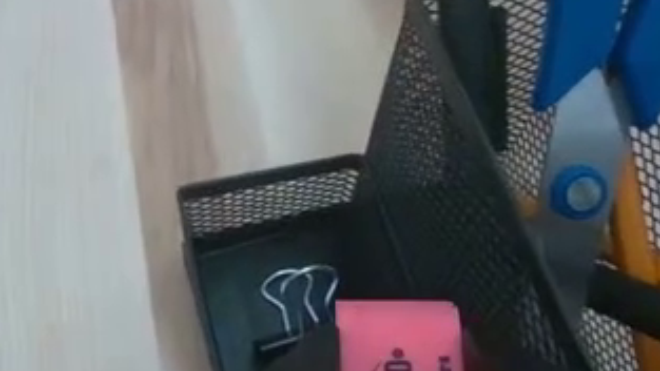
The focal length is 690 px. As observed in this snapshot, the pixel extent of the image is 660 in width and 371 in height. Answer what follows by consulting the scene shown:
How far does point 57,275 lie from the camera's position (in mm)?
201

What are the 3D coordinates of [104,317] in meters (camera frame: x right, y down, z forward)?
(-0.065, 0.038, 0.197)

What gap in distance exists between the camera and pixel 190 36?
0.827ft

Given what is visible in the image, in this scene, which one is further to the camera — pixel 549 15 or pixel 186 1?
pixel 186 1

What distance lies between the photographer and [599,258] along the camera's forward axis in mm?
144

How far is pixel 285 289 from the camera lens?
0.205 metres

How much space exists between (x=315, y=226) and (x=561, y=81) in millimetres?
100

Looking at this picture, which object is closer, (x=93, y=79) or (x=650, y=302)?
(x=650, y=302)

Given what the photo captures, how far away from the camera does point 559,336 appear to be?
106mm

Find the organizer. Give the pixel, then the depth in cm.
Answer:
[502, 251], 11.9 cm

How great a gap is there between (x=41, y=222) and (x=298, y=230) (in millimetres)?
78

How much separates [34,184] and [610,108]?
6.60 inches

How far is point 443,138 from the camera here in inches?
5.34

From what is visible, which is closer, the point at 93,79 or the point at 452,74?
the point at 452,74

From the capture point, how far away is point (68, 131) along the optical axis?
22.6cm

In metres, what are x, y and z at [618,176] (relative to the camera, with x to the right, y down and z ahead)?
(0.058, -0.002, 0.138)

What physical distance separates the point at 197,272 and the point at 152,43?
3.60 inches

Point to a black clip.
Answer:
[294, 298]

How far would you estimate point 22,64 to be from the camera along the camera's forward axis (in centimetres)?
23.7
